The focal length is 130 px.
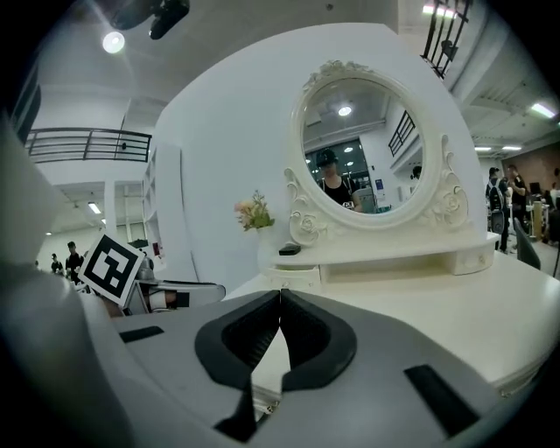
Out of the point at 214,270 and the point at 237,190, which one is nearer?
the point at 237,190

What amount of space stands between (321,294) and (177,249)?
119.8 centimetres

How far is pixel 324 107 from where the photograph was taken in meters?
0.41

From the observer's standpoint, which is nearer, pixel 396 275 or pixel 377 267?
pixel 396 275

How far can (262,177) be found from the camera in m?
0.60

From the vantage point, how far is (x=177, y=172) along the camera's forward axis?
1.01 m

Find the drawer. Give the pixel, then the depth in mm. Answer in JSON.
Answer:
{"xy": [296, 278], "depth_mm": 335}

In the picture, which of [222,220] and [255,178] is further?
[222,220]

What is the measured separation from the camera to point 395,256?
0.26 meters

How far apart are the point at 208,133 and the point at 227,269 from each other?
0.98m

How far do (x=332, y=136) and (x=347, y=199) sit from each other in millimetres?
251

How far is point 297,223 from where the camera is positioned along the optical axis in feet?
1.63

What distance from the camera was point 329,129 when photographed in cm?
42.3

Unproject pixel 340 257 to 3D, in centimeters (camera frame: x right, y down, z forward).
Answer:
(16.1, 8.9, 33.1)

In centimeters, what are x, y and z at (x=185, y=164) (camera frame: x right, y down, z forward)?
(-85.3, -53.7, 98.4)

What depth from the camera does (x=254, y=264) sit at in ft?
2.28

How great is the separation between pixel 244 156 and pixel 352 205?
1.875 feet

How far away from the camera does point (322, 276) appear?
14.80 inches
